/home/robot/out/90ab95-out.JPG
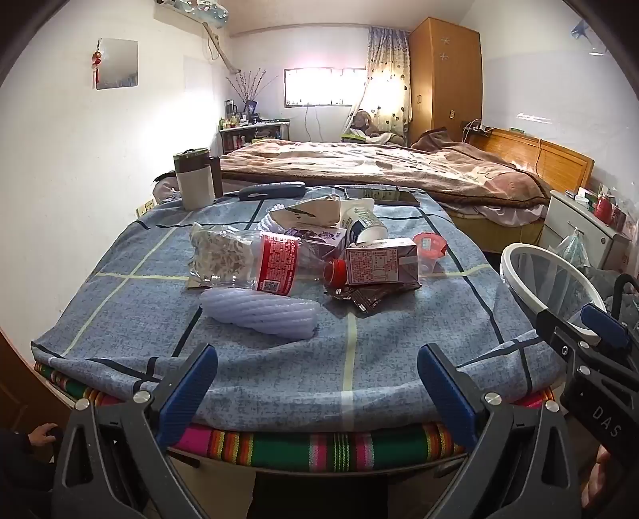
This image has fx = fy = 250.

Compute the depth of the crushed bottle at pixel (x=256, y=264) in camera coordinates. I'd say 221 millimeters.
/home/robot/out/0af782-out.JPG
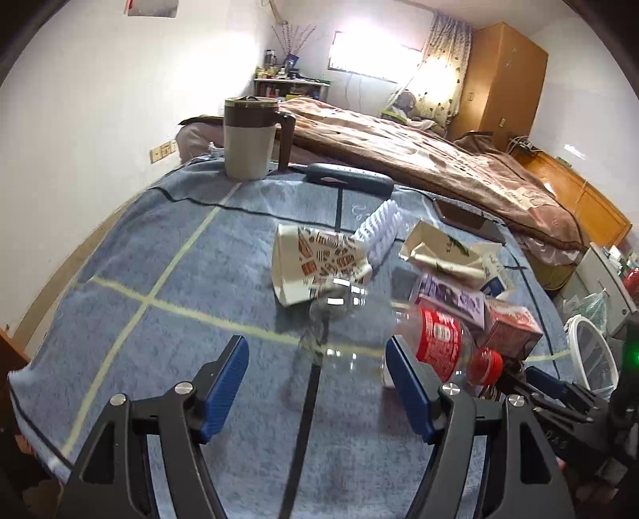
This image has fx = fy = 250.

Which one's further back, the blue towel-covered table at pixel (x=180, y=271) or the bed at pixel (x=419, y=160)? The bed sits farther back.
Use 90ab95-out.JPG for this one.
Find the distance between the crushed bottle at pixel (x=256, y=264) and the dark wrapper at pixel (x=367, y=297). ~108 millimeters
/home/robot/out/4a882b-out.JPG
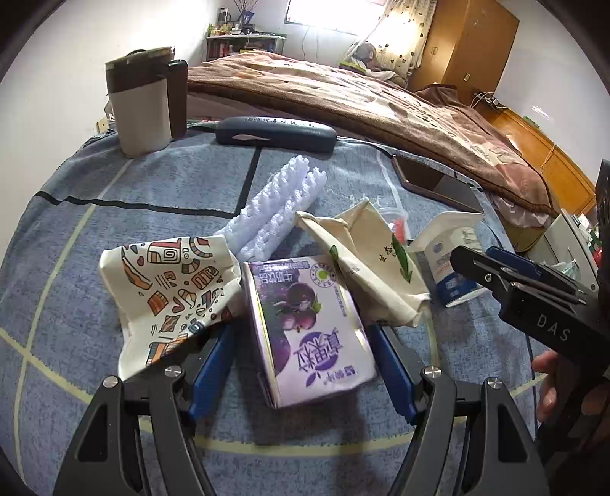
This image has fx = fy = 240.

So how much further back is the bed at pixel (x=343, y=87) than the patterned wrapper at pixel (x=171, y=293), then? Around 701 millimeters, I think.
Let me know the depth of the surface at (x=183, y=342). Close to 99 millimeters.
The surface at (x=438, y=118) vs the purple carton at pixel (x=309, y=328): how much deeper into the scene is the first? It's 941 millimeters deeper.
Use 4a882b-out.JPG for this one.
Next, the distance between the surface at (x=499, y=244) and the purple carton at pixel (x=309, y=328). Best guess: 282 millimeters.
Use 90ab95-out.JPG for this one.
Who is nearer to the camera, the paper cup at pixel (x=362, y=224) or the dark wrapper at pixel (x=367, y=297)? That would be the dark wrapper.
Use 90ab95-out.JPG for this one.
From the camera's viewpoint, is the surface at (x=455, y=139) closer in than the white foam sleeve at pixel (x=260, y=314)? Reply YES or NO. NO
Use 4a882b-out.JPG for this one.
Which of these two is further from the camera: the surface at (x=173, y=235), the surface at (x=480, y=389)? It's the surface at (x=173, y=235).
